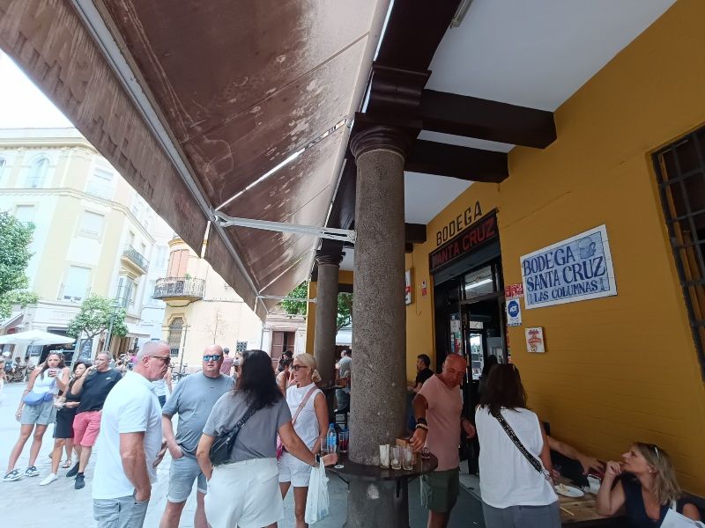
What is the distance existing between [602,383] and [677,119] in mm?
2109

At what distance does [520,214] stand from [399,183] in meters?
1.85

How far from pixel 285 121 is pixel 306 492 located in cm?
332

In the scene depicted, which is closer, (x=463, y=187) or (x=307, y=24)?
(x=307, y=24)

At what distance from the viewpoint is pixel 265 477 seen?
2.29 meters

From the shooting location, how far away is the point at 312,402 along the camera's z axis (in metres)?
3.34

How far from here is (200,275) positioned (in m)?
25.5

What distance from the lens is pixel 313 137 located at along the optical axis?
12.1 ft

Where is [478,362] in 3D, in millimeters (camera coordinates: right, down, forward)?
(2120, 1659, 6016)

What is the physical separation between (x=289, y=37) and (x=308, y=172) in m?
2.19

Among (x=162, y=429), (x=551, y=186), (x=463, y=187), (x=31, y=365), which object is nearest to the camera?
(x=162, y=429)

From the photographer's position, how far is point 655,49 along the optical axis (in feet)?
9.02

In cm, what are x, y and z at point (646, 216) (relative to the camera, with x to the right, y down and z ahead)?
(224, -36, 271)

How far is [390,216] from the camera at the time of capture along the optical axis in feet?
9.91

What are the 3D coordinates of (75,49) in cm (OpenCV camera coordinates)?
(-104, -80, 133)

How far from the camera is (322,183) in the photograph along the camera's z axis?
17.5 ft

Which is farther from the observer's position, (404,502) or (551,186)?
(551,186)

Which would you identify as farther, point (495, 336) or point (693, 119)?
point (495, 336)

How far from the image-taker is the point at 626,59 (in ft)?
9.83

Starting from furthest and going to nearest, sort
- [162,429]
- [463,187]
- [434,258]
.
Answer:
[434,258], [463,187], [162,429]

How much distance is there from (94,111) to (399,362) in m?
2.44

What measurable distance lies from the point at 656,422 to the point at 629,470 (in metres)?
0.72

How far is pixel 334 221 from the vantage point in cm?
579
